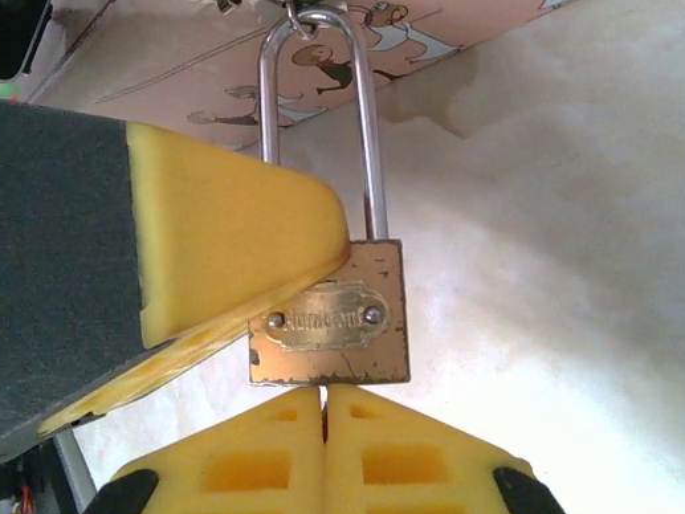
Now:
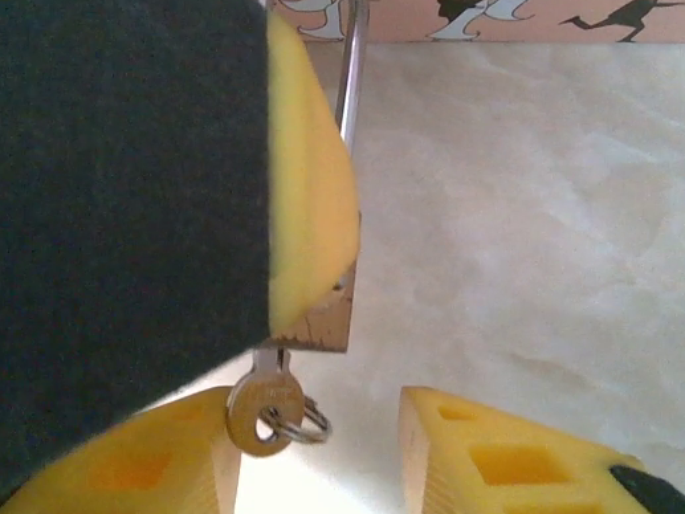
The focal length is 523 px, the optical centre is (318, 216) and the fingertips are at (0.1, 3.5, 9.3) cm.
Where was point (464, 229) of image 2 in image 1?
[644, 205]
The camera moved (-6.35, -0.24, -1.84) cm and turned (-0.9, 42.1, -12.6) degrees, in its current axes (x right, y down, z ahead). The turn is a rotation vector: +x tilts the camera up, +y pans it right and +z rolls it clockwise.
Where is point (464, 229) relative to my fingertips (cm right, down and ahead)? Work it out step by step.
Match in image 1: (644, 205)
Lens distortion: small
Corrected for the turn = (644, 205) rotated by (0.9, -42.1, 12.6) degrees = (223, 220)
Parallax in x = 223 - 464 = -241 px
Pixels from centre = 223 - 318 = -95 px
Depth = (focal length · move right - pixels from centre · move ahead) / parallax = (523 · (-6.35) - (-95) · (-1.84)) / (-241) = (-3321.05 - 174.8) / (-241) = -3495.85 / (-241) = 14.5 cm
Right of the camera = (x - centre x) · depth / focal length = (464 - 318) · 14.5 / 523 = 4.0 cm
Down from the camera = (y - centre y) · depth / focal length = (229 - 216) · 14.5 / 523 = 0.4 cm
Offset = (right, down, depth) - fingertips = (4.0, 0.4, 14.5) - (0.1, 3.5, 9.3) = (3.9, -3.1, 5.2) cm
Would the fingertips close on that exact spot? no
